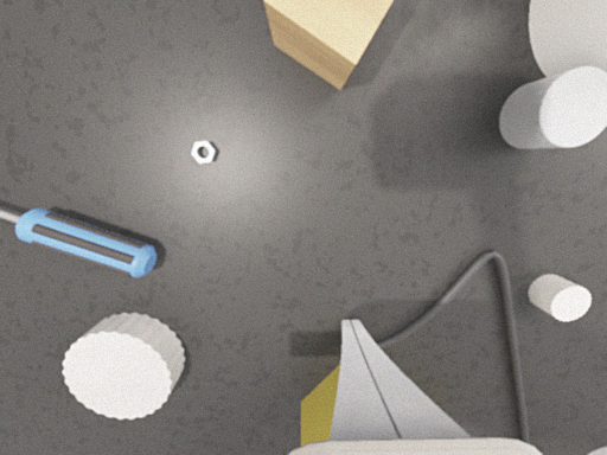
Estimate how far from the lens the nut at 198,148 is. 13.1 centimetres, roughly.
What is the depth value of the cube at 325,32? I'd estimate 9.0 centimetres.
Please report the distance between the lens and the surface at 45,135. 13.2 centimetres from the camera.
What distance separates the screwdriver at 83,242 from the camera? 12.7 centimetres.
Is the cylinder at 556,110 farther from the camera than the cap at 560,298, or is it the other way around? I think the cap.
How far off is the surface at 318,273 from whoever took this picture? Around 15.2 centimetres.
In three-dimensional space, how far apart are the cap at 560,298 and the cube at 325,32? About 17.3 centimetres apart.
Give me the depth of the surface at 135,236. Approximately 14.5 centimetres.
